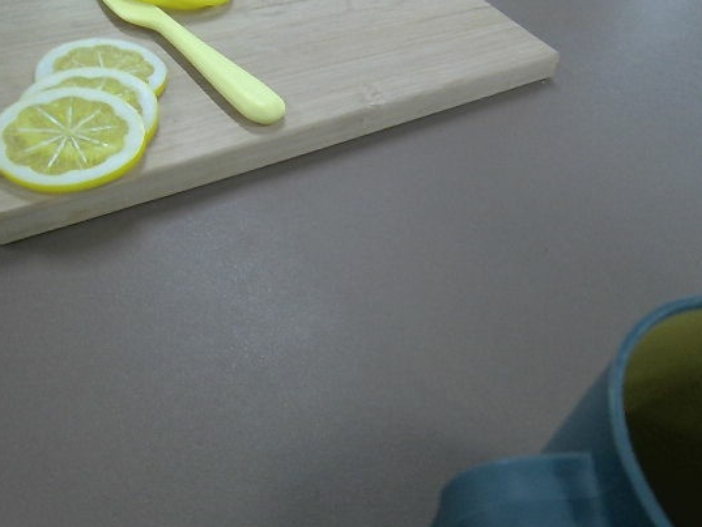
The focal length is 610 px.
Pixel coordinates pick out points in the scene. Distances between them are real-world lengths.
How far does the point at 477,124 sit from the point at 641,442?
0.223m

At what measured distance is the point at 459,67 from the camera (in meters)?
0.349

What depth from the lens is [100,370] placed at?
0.209m

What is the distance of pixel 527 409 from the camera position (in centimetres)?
22.2

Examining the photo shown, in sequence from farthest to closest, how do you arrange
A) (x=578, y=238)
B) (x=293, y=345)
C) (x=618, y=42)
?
(x=618, y=42) → (x=578, y=238) → (x=293, y=345)

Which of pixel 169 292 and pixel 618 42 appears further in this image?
pixel 618 42

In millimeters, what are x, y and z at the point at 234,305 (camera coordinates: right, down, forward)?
(-45, 16, 236)

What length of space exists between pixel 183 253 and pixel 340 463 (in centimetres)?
10.8

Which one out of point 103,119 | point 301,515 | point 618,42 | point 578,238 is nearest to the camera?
point 301,515

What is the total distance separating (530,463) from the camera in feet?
0.367

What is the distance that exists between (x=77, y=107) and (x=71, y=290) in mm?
82

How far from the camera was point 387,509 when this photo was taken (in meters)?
0.190

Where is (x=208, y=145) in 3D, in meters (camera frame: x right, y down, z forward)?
(-0.063, -0.052, 0.271)

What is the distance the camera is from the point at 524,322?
0.250 metres

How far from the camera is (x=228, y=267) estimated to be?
9.76 inches

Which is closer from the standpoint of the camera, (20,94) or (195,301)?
(195,301)

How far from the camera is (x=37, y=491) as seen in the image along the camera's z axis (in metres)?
0.180

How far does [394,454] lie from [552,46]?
329 mm

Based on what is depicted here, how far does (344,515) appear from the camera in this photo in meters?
0.187

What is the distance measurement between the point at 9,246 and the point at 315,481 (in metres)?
0.151

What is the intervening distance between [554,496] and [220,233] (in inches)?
7.33

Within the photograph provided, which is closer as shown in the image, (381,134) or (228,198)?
(228,198)

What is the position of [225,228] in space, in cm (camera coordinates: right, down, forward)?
(-5.4, -1.5, 26.2)
